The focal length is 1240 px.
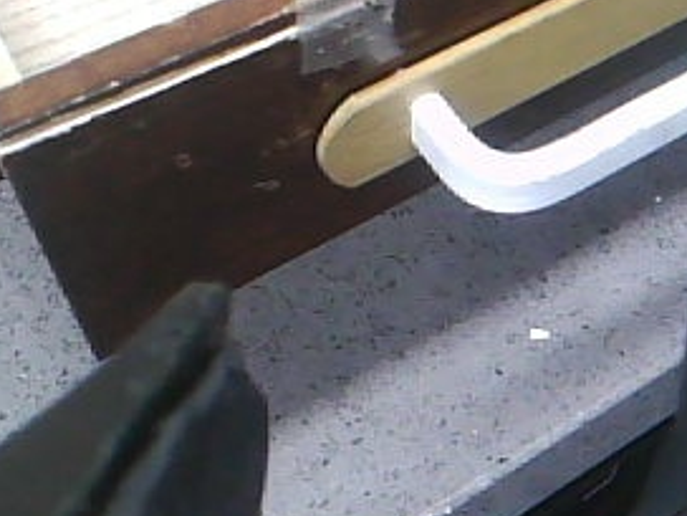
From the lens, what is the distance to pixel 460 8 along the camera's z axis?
24.3 cm

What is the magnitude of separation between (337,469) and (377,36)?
0.172 meters

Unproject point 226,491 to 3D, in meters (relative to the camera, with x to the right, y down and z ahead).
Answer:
(-0.010, 0.020, 0.112)

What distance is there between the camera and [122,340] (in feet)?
0.893

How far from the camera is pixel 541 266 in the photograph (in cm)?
40.4

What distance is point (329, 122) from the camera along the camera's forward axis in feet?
0.819

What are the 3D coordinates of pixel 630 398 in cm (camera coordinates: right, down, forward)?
(8.8, 4.3, 38.2)

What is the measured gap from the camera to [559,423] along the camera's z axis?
37.6 cm

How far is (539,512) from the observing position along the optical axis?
40.8cm

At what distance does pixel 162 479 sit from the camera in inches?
3.74

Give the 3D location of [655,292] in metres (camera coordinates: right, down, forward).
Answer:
(0.100, 0.011, 0.394)

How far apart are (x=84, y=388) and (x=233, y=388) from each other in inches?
0.67

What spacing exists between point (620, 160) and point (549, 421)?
5.52 inches

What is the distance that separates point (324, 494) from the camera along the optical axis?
372 millimetres

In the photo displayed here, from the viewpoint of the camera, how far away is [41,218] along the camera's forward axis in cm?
22.9
